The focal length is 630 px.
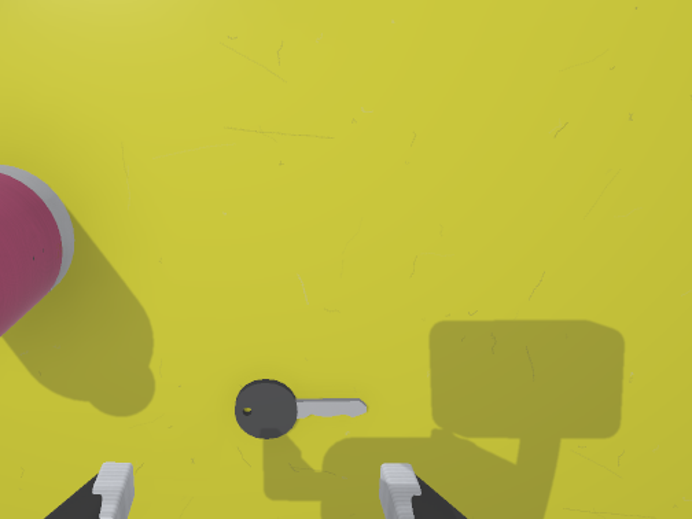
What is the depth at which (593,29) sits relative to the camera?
0.24 meters

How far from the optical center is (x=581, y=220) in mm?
261

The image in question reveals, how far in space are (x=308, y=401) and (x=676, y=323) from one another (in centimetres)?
15.2

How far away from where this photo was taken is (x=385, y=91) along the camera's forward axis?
24.0cm

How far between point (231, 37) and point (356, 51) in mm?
46

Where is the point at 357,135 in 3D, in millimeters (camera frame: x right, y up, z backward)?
(3, 47, -243)

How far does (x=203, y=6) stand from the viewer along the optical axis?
22.5cm

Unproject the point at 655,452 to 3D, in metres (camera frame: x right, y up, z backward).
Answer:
(0.132, -0.084, -0.293)

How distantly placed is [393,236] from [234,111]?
0.257ft

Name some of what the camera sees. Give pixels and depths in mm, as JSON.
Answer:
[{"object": "key", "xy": [284, 408], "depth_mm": 267}]

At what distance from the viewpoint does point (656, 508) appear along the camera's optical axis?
30.2 centimetres

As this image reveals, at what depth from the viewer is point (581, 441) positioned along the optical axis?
289 mm

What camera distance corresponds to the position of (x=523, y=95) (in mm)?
246

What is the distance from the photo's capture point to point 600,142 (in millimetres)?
254

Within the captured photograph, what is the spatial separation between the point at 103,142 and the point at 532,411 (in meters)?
0.21
